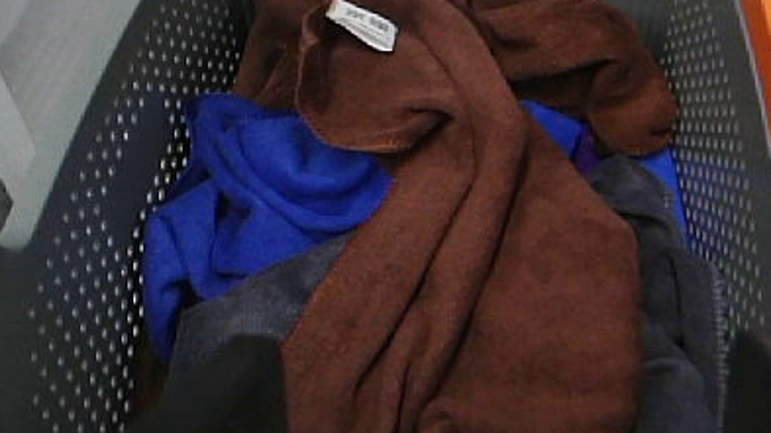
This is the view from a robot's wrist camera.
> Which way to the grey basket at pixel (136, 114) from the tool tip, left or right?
Left for the grey basket at pixel (136, 114).
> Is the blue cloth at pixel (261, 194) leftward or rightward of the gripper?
Left, as far as I can tell.
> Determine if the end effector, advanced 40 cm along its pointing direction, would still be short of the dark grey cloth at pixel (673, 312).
No
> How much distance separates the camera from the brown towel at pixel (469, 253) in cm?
It's 39.2 cm away.
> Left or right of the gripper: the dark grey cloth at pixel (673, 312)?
Should be right.
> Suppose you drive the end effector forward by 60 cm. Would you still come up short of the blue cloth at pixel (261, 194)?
No
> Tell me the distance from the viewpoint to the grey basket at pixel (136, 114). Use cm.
Roughly 42.0 cm from the viewpoint.
